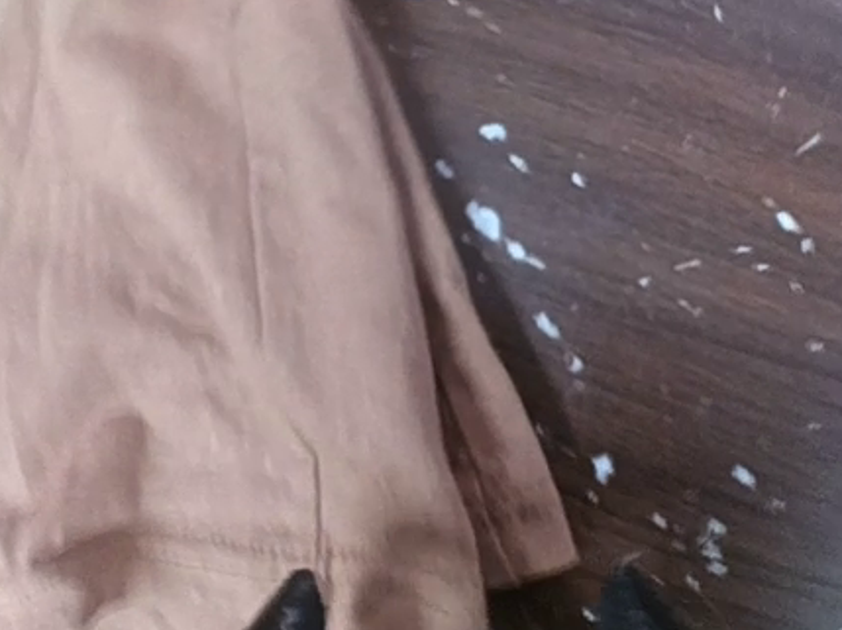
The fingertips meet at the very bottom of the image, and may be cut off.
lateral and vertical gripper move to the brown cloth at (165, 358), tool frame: Left by 2.2 in, then up by 0.8 in.
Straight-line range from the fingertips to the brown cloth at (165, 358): 2.8 in.
